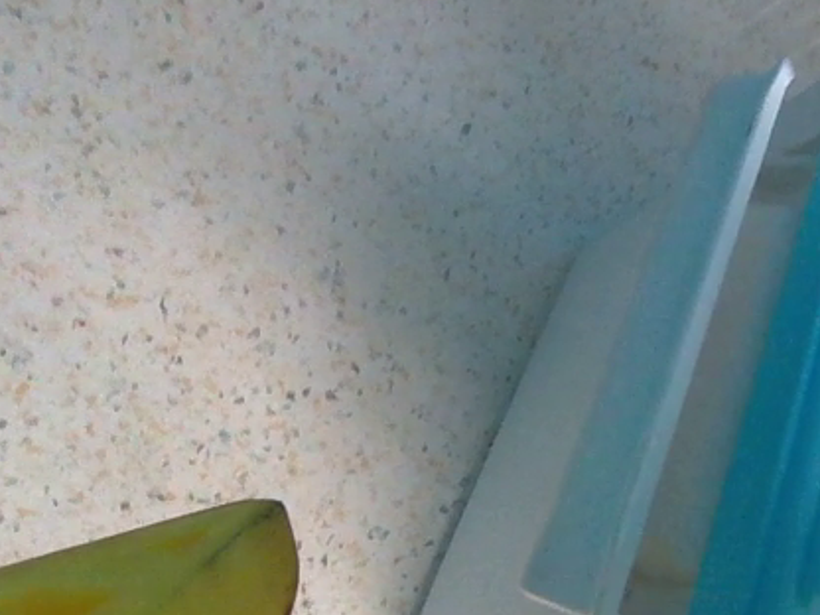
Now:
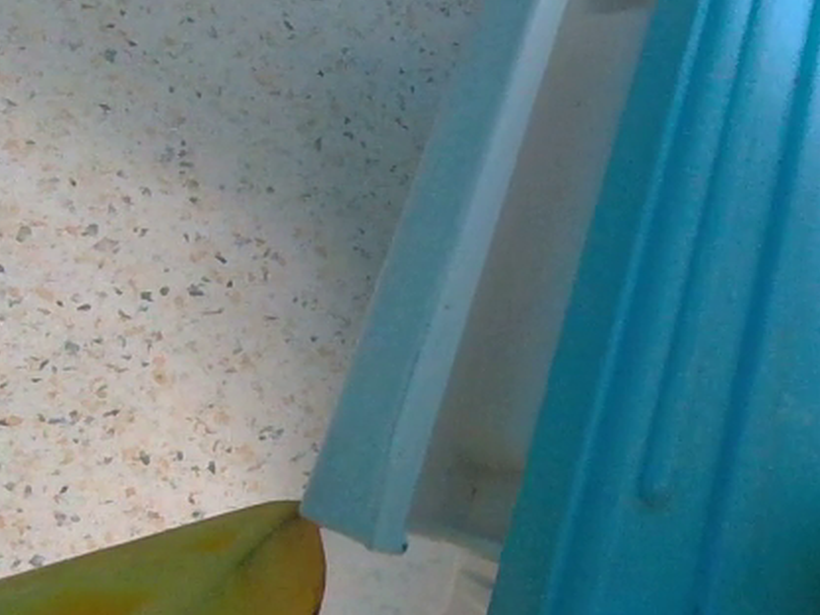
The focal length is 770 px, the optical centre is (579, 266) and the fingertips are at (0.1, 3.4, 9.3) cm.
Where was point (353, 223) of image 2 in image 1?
[469, 347]
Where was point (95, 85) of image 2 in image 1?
[275, 211]
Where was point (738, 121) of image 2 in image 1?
out of view
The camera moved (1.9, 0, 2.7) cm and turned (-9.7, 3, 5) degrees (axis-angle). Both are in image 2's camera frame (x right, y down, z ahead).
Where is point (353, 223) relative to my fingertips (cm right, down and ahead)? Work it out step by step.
Same point in image 1: (469, 347)
Lens distortion: small
Without the rotation = (469, 347) rotated by (9.7, -3, -5) degrees = (430, 228)
Shift in x = 430 − 353 = 77 px
Pixels from centre = 430 − 579 = -149 px
Depth = (focal length × move right − pixels from centre × move ahead) ÷ shift = (770 × 1.9 − (-149) × 2.7) ÷ 77 = (1463 − (-402.3)) ÷ 77 = 1865.3 ÷ 77 = 24.2 cm
Right of the camera = (x − centre x) × depth ÷ focal length = (353 − 579) × 24.2 ÷ 770 = -7.1 cm
Down from the camera = (y − centre y) × depth ÷ focal length = (223 − 266) × 24.2 ÷ 770 = -1.4 cm
Offset = (right, down, depth) − fingertips = (-7.1, -1.4, 24.2) − (0.1, 3.4, 9.3) = (-7.2, -4.8, 14.9) cm
If I closed now, would that point be between the fingertips? no
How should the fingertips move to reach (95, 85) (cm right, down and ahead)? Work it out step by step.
Same point in image 1: (275, 211)
Lens distortion: small
Without the rotation = (275, 211) rotated by (9.7, -3, -5) degrees = (210, 105)
Shift in x = 210 − 95 = 115 px
Pixels from centre = 210 − 579 = -369 px
Depth = (focal length × move right − pixels from centre × move ahead) ÷ shift = (770 × 1.9 − (-369) × 2.7) ÷ 115 = (1463 − (-996.3)) ÷ 115 = 2459.3 ÷ 115 = 21.4 cm
Right of the camera ≈ -13.6 cm
Down from the camera ≈ -5.1 cm
Offset = (right, down, depth) − fingertips = (-13.6, -5.1, 21.4) − (0.1, 3.4, 9.3) = (-13.7, -8.5, 12.1) cm
If I closed now, would that point be between the fingertips? no
